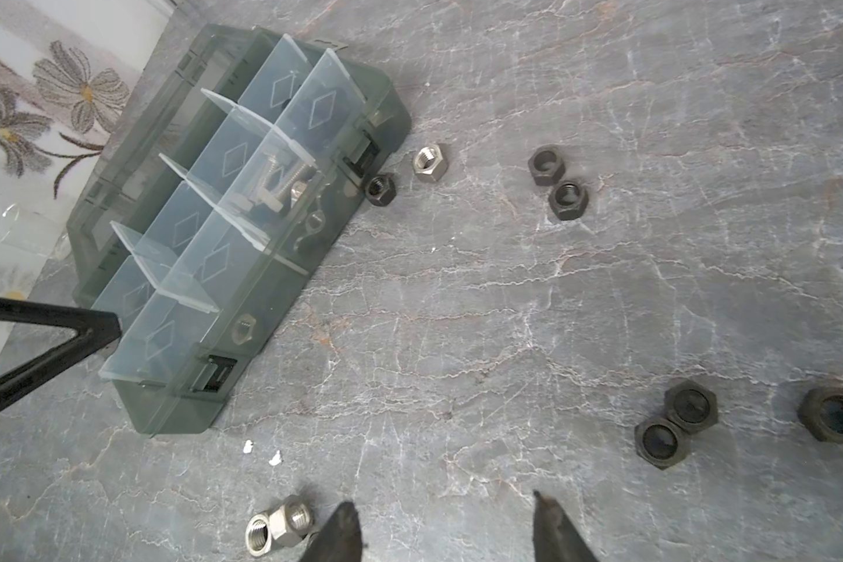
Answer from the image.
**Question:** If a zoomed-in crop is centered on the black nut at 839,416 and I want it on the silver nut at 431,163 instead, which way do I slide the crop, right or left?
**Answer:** left

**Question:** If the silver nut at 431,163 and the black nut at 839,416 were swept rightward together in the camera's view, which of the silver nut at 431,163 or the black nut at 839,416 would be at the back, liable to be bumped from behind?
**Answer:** the silver nut

